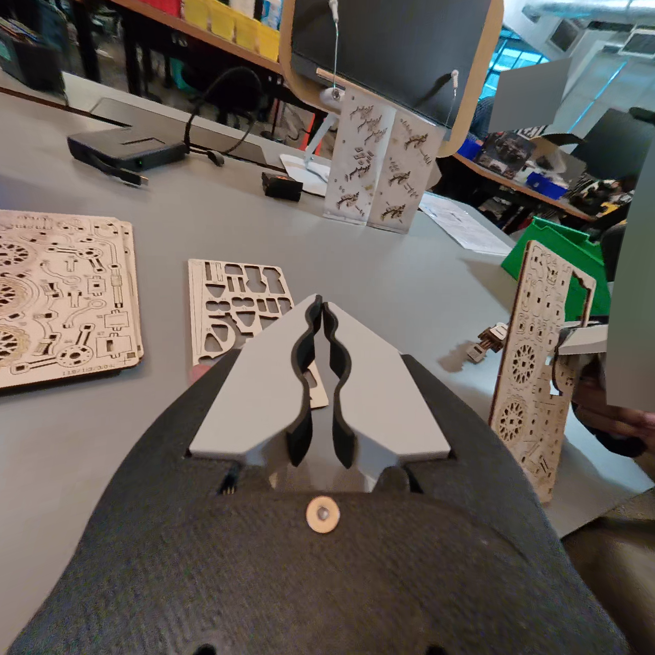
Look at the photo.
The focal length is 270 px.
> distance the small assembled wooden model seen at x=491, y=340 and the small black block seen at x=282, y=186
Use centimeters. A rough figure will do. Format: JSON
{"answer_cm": 35}
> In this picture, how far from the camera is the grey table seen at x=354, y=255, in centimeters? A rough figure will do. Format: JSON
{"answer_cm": 38}
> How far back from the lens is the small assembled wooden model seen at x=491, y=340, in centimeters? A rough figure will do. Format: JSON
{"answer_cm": 29}
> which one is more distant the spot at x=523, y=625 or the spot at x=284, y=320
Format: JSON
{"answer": "spot at x=284, y=320"}
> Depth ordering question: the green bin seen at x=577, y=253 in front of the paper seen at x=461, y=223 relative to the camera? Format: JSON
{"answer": true}
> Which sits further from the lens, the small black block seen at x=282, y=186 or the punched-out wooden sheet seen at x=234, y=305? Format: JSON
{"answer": "small black block"}
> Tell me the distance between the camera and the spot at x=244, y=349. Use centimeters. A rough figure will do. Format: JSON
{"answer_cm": 10}
